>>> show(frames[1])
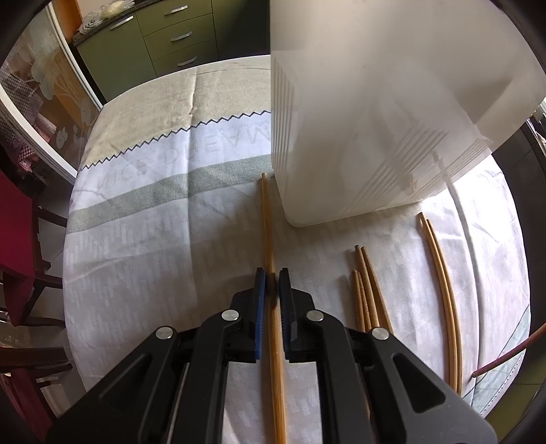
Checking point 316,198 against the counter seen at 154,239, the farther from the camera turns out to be the counter seen at 154,239.
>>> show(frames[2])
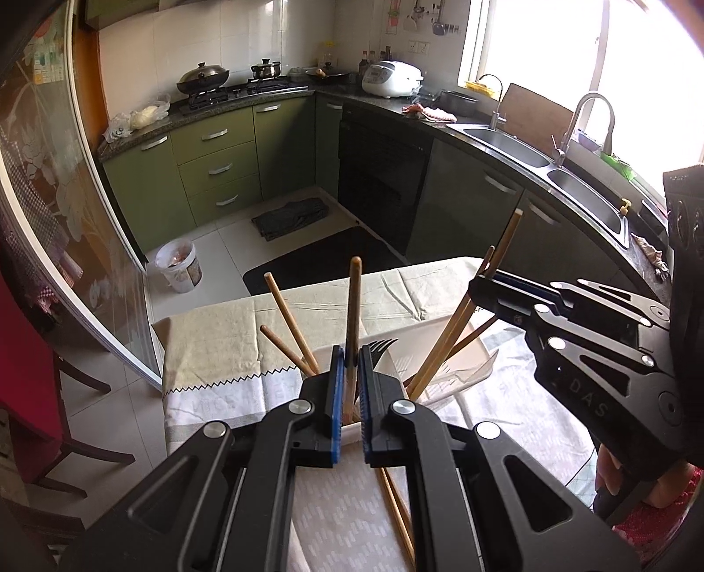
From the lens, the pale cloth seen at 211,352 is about 0.35 meters away.
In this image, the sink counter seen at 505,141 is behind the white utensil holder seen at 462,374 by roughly 0.77 meters.
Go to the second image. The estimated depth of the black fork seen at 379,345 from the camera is 0.21 meters.
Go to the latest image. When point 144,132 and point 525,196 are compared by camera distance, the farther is point 144,132.
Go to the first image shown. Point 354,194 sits 0.10 meters from the camera.
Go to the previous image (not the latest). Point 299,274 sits 0.13 meters from the camera.
